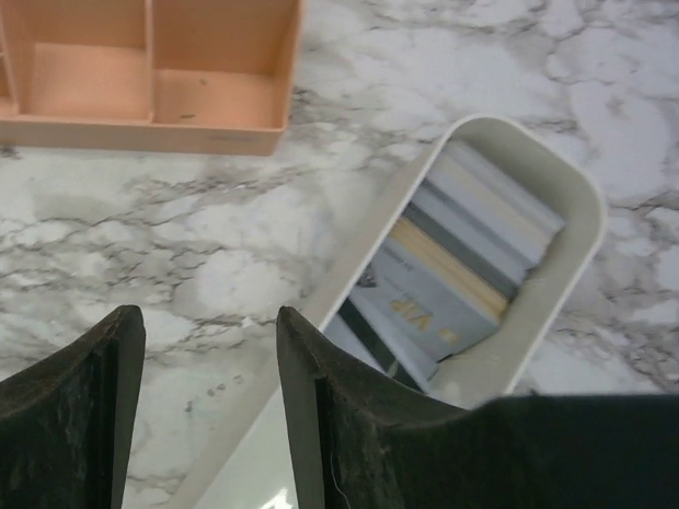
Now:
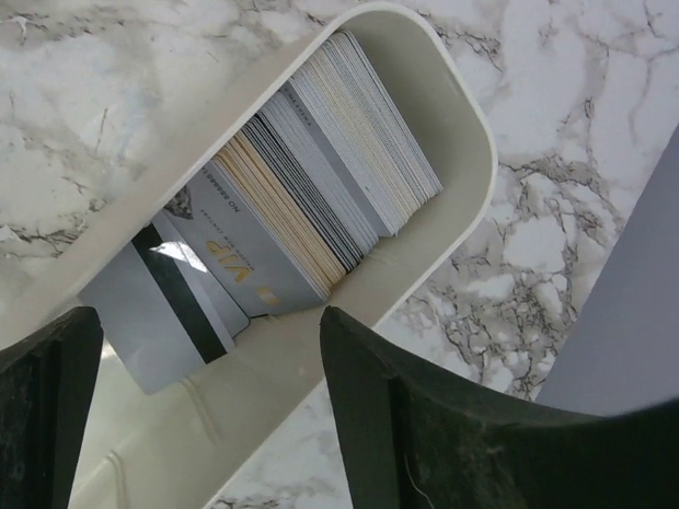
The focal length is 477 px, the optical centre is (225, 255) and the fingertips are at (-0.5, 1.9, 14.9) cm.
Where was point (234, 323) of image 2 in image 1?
[426, 368]
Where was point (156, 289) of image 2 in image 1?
[360, 348]
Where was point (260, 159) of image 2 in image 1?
[420, 231]
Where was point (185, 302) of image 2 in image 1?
[384, 356]
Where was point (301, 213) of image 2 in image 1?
[459, 262]
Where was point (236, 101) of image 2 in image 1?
[391, 200]
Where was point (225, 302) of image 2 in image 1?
[414, 351]
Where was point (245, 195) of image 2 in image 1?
[415, 256]
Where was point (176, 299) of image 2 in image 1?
[376, 353]
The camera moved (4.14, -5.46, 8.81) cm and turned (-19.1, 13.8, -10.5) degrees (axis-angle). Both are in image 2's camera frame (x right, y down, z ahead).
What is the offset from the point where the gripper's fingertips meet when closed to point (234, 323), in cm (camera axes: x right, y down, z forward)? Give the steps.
Match in image 1: (426, 368)
Lens distortion: small
With the camera's turn undone = (426, 368) rotated by (19.1, -13.8, 10.5) degrees = (289, 226)
Shift in y = 226 - 323 = -97 px
Pixels from centre = 226 - 255 = -29 px
Depth = (focal length × move down - pixels from centre × move ahead) / shift = (477 × (-5.46) - (-29) × 8.81) / (-97) = (-2604.42 - (-255.49)) / (-97) = -2348.93 / (-97) = 24.2 cm
Right of the camera = (x - centre x) × depth / focal length = (234 - 225) × 24.2 / 477 = 0.5 cm
Down from the camera = (y - centre y) × depth / focal length = (323 - 255) × 24.2 / 477 = 3.4 cm
Offset = (right, down, depth) - fingertips = (0.5, 3.4, 24.2) - (-0.5, 1.9, 14.9) = (1.0, 1.5, 9.3) cm
Between the fingers? no
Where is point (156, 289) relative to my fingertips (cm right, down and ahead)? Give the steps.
Match in image 1: (360, 348)
Lens distortion: small
With the camera's turn undone = (360, 348) rotated by (19.1, -13.8, 10.5) degrees = (236, 199)
Shift in y = 199 - 289 = -90 px
Pixels from centre = 199 - 255 = -56 px
Depth = (focal length × move down - pixels from centre × move ahead) / shift = (477 × (-5.46) - (-56) × 8.81) / (-90) = (-2604.42 - (-493.36)) / (-90) = -2111.06 / (-90) = 23.5 cm
Right of the camera = (x - centre x) × depth / focal length = (156 - 225) × 23.5 / 477 = -3.4 cm
Down from the camera = (y - centre y) × depth / focal length = (289 - 255) × 23.5 / 477 = 1.7 cm
Offset = (right, down, depth) - fingertips = (-3.4, 1.7, 23.5) - (-0.5, 1.9, 14.9) = (-2.9, -0.2, 8.6) cm
Between the fingers? no
